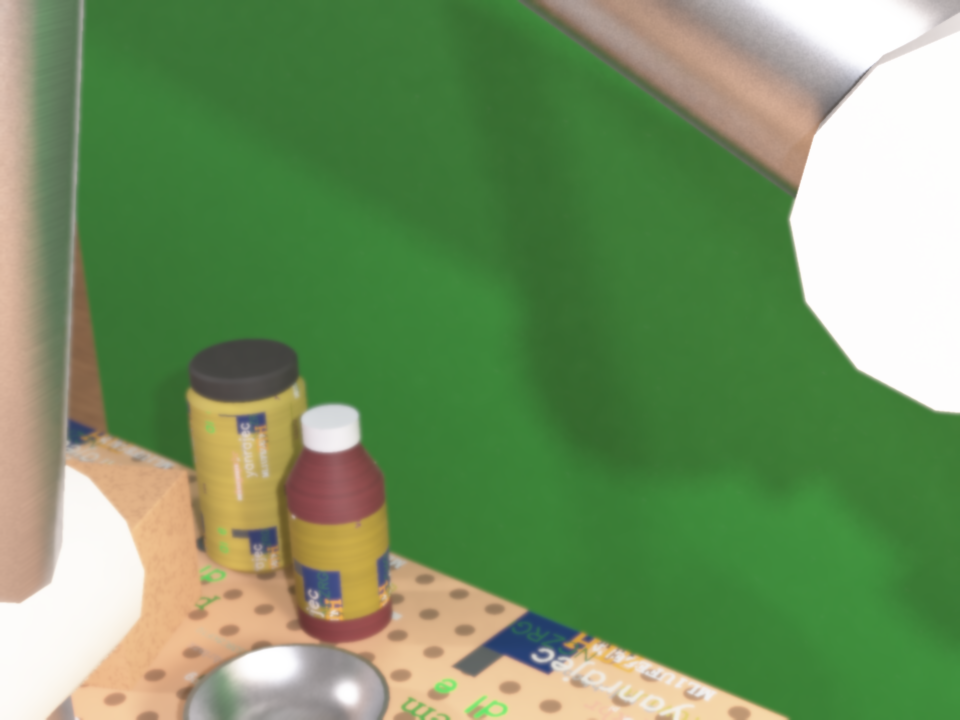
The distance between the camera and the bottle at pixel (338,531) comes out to 30.7 in.
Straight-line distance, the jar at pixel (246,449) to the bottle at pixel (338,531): 3.5 in.
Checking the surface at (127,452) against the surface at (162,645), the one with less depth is the surface at (162,645).
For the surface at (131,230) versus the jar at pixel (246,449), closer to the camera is the jar at pixel (246,449).
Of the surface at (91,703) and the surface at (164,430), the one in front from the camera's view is the surface at (91,703).
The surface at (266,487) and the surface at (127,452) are 8.6 in apart.
